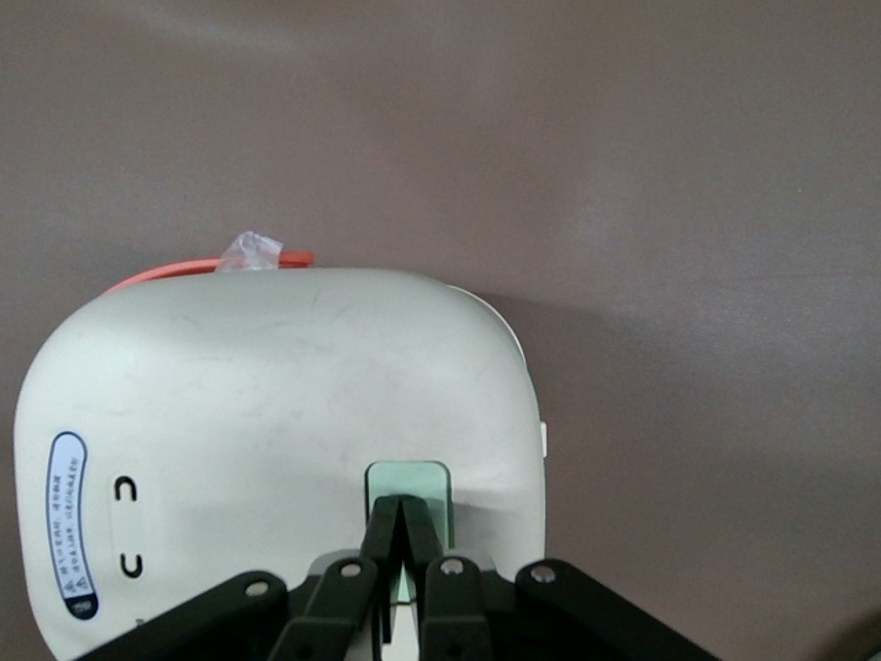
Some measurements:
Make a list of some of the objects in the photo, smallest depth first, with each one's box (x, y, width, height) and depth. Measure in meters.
1. white plastic container: [15, 269, 530, 389], 0.166 m
2. orange plastic object: [105, 251, 209, 42], 0.200 m

